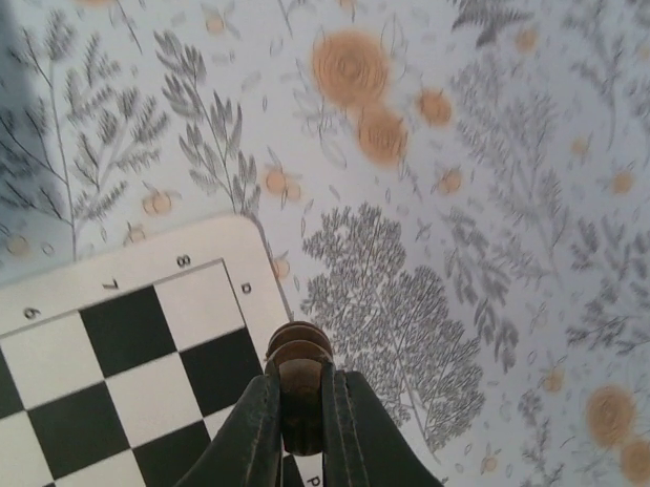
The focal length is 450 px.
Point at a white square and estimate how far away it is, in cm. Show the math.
Location: (48, 353)
Edges: (38, 327), (64, 393)
Span in pixels = √((64 − 38)² + (393 − 327)²) = 71 px
True span ≈ 3.4 cm
Depth = focal length × true span ÷ span in pixels = 450 × 3.4 ÷ 71 = 21.5 cm
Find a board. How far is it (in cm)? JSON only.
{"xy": [64, 382], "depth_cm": 21.6}
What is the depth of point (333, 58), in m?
0.252
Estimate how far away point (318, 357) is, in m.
0.101
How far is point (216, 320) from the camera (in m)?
0.234
